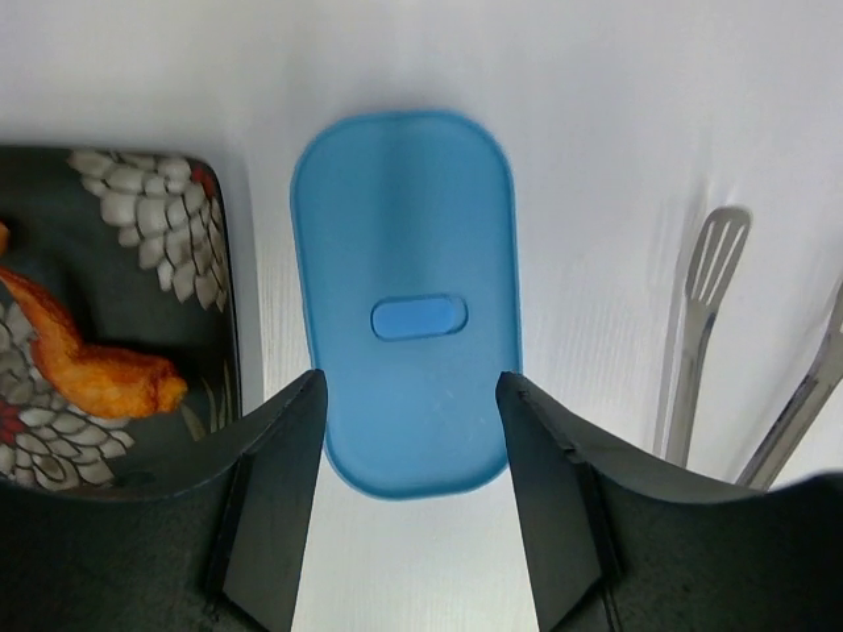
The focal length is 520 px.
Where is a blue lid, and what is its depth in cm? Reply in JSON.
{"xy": [402, 194], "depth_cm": 23.2}
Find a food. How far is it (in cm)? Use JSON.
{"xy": [112, 382], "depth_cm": 25.9}
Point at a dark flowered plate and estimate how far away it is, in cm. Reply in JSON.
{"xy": [119, 231], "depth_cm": 26.0}
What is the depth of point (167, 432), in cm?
28.6
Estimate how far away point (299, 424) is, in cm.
11.5
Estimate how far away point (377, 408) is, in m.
0.25
